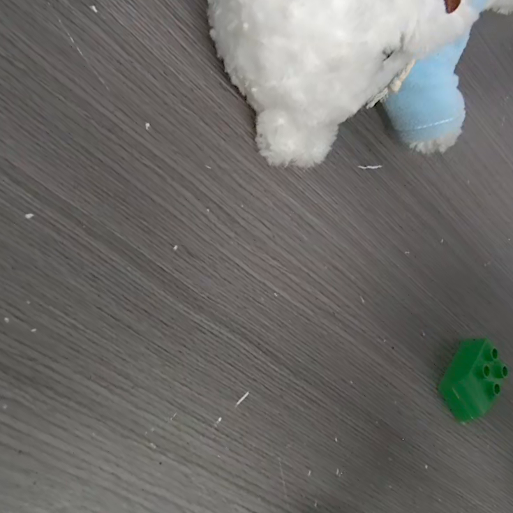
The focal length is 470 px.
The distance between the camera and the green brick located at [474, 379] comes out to 32 cm.
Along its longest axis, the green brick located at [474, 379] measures 5 cm.
